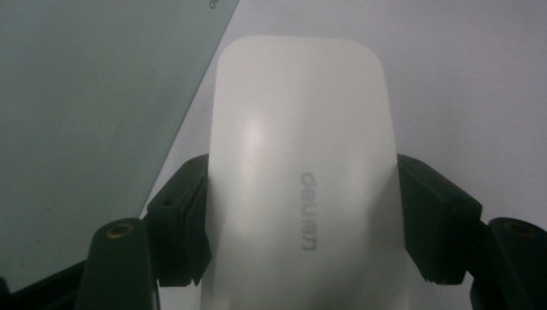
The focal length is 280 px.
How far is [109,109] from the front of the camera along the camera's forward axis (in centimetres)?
10.4

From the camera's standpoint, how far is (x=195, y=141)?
0.440 ft

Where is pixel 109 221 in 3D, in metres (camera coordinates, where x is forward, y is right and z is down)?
(0.110, -0.065, 0.026)

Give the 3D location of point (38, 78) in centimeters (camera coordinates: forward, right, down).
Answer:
(8.4, -7.1, -2.3)

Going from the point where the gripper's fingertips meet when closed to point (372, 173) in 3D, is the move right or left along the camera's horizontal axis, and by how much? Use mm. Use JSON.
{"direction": "right", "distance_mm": 19}

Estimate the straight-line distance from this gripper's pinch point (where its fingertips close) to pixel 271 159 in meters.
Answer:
0.04

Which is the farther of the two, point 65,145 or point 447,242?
point 65,145

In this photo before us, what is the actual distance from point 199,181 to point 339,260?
1.70 inches

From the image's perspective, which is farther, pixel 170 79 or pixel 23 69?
pixel 170 79

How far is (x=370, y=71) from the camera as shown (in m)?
0.09

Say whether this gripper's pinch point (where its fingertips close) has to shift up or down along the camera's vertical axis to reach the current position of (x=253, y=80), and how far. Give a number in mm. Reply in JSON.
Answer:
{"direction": "up", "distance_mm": 31}

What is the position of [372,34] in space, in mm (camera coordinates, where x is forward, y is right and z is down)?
(153, 54, -66)

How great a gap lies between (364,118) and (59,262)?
0.372ft

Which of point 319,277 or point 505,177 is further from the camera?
point 505,177

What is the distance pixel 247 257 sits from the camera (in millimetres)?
73

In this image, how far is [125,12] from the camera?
104 mm

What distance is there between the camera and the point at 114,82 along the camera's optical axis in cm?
10.4

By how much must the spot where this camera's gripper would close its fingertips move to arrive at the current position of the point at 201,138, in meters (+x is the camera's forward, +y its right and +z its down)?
(0.021, -0.044, -0.015)

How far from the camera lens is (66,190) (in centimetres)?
9.5

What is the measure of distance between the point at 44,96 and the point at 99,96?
0.02m

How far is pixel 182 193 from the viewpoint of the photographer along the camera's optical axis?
70mm

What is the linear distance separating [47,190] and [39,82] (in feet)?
0.11

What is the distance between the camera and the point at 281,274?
0.07 meters

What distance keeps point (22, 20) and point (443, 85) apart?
170 millimetres

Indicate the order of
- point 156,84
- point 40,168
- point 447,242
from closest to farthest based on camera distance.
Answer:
1. point 447,242
2. point 40,168
3. point 156,84

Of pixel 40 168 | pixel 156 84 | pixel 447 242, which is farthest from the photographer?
pixel 156 84

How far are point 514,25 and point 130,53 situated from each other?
197 millimetres
